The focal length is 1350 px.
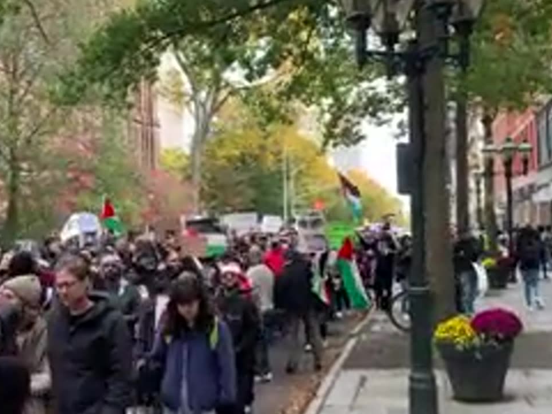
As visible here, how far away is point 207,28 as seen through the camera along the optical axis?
62.7 ft

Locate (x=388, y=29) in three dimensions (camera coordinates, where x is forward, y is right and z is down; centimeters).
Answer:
(1174, 98, -154)

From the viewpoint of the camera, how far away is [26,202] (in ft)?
141

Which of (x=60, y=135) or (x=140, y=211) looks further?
(x=140, y=211)

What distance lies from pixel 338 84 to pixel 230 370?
1786cm

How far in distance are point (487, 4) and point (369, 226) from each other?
25.4 meters

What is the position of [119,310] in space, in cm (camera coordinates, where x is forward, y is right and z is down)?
(718, -84, 55)

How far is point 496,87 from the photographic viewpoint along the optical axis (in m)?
21.0

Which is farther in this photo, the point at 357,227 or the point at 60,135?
the point at 60,135

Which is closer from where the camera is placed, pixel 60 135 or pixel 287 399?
pixel 287 399

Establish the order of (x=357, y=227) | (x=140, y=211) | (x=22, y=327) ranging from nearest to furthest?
(x=22, y=327), (x=357, y=227), (x=140, y=211)

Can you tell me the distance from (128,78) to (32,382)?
13.2m

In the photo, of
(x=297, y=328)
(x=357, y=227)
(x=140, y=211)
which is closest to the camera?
(x=297, y=328)

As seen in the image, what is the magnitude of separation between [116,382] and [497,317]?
767cm

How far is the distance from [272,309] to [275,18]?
4608 mm

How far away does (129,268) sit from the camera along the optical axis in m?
14.3

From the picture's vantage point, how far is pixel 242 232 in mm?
49829

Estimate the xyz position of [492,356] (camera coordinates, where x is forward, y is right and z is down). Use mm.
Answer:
(13636, 2183, 1505)

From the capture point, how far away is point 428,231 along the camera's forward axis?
17.4m

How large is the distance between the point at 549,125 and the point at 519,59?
52280 mm

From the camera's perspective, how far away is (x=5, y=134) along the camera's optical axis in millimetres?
38040

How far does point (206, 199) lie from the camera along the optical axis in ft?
260

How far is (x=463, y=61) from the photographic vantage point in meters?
12.9
